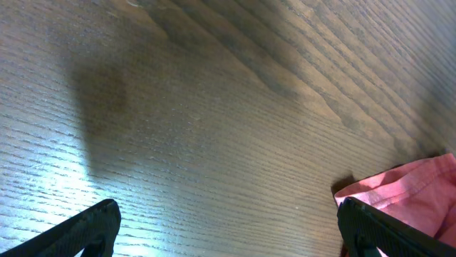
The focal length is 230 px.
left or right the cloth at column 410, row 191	right
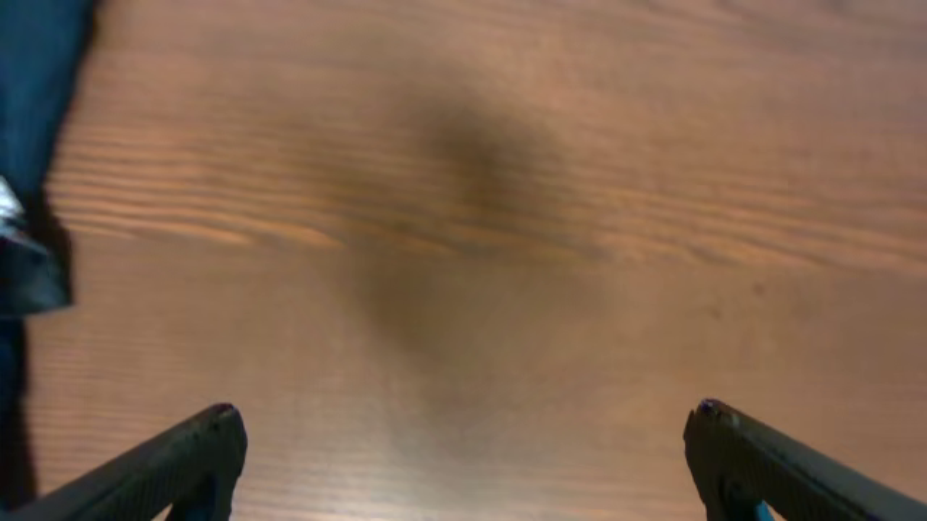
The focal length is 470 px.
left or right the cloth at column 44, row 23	left
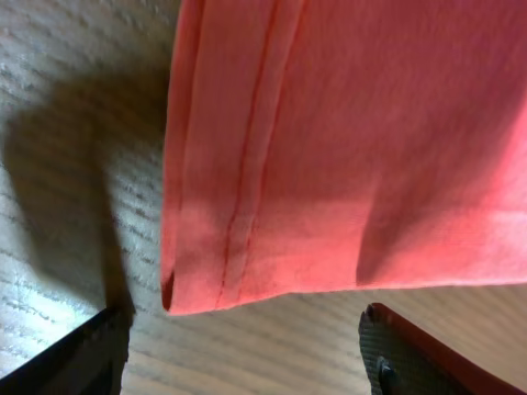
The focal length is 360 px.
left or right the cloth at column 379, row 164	right
